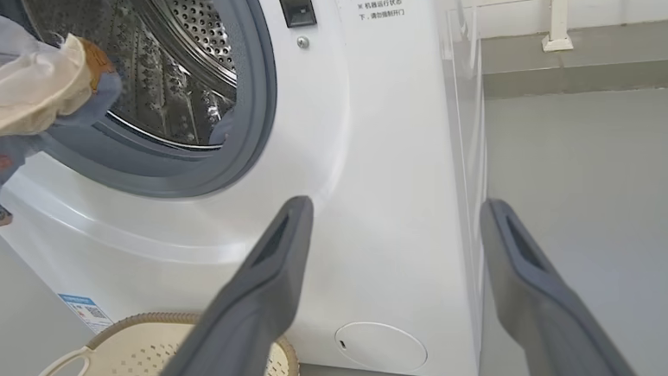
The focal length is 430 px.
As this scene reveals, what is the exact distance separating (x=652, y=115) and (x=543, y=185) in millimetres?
317

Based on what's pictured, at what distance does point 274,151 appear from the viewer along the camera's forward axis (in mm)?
378

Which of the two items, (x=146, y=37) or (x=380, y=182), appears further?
(x=146, y=37)

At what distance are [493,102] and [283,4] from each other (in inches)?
32.04

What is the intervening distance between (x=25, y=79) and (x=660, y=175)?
2.780 ft

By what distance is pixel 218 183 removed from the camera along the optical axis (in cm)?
42.2

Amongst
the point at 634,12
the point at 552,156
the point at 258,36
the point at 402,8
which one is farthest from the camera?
the point at 634,12

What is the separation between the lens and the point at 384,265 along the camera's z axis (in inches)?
15.75

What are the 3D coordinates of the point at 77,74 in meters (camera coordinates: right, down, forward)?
(-0.158, -0.070, 0.270)

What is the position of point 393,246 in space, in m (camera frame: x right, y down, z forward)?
(0.055, 0.053, 0.381)

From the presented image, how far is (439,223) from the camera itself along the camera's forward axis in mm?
348

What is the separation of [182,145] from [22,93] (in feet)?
0.89

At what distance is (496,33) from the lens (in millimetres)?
1025

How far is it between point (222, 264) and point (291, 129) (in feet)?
0.64

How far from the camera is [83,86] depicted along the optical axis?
277 millimetres

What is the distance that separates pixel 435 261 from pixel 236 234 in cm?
21.3

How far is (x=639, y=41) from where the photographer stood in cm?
88.7

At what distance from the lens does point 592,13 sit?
3.118 ft

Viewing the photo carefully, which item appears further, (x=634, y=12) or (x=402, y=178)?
(x=634, y=12)

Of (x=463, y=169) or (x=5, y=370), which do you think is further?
(x=5, y=370)

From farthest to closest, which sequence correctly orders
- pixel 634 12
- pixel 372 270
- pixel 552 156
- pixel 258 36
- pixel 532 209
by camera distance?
pixel 634 12 → pixel 552 156 → pixel 532 209 → pixel 372 270 → pixel 258 36

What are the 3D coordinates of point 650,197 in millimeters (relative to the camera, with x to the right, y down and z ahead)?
(520, 20, 637)

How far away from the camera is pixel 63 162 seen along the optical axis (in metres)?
0.48
